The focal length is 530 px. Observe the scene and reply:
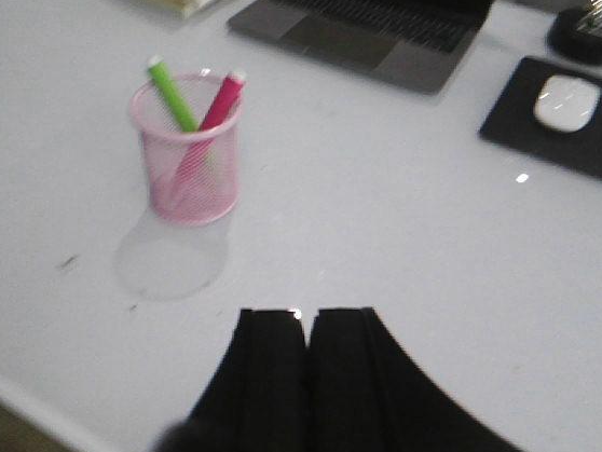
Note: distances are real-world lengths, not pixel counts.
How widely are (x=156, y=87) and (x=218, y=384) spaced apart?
0.390 metres

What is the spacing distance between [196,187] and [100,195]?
109mm

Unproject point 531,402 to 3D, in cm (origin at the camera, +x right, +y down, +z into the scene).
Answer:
(15.8, 12.1, 37.4)

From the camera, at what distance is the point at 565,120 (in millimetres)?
575

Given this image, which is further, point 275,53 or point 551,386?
point 275,53

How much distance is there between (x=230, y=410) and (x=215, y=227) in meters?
0.392

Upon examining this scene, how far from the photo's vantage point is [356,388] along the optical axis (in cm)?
9.0

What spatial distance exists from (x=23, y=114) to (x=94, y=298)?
0.269m

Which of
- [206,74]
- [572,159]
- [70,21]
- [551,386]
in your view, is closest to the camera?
[551,386]

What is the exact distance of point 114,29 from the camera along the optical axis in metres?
0.699

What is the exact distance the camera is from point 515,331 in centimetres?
41.3

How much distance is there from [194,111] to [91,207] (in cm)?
12.7

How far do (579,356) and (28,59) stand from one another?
65.9 cm

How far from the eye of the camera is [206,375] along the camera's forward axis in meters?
0.374

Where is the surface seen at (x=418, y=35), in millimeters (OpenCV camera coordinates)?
(157, -256, 708)

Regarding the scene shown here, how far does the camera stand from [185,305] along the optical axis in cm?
41.2

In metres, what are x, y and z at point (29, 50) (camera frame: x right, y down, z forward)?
(-0.336, -0.218, 0.654)

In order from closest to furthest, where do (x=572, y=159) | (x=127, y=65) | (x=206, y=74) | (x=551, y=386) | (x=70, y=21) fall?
(x=551, y=386) < (x=206, y=74) < (x=572, y=159) < (x=127, y=65) < (x=70, y=21)

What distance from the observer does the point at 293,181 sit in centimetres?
51.5

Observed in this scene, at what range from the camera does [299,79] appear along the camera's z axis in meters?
0.642

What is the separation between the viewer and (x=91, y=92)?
0.602 m

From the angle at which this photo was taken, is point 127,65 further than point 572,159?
Yes

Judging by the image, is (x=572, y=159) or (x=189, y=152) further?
(x=572, y=159)
